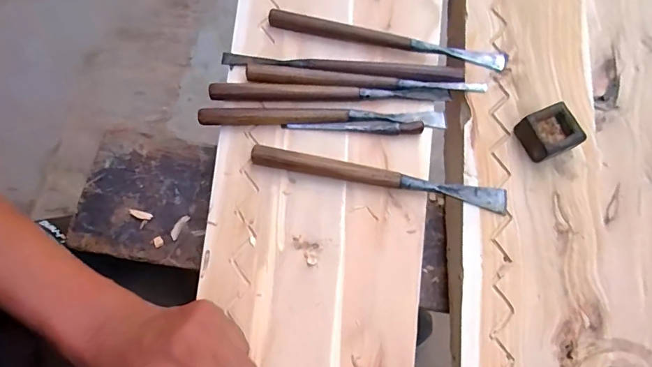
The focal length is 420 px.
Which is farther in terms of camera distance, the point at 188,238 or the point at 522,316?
the point at 188,238

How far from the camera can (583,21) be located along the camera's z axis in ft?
1.568

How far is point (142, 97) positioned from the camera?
1153 mm

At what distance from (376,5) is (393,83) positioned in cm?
11.4

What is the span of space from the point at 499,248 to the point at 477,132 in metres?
0.121

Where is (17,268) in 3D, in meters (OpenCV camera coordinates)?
(-0.240, 0.066, 0.323)

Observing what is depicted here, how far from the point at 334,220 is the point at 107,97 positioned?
1.030 meters

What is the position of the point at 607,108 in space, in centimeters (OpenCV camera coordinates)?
(30.2, -8.0, 44.5)

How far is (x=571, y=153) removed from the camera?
426 millimetres

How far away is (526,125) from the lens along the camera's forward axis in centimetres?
40.9

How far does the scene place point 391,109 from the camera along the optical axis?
0.441 m

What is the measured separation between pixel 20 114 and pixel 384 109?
3.786 feet

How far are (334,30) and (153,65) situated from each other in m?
0.863

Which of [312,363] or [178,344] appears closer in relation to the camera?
[178,344]

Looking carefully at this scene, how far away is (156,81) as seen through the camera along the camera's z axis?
1.150 m

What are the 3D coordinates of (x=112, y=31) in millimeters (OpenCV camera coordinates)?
(-641, -455, 1245)

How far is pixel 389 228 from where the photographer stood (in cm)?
40.3

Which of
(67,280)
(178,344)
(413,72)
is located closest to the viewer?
(178,344)

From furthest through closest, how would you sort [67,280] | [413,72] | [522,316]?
[413,72], [522,316], [67,280]

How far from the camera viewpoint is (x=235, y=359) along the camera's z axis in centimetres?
29.4

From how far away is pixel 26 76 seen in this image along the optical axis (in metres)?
1.197

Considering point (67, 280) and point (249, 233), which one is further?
point (249, 233)
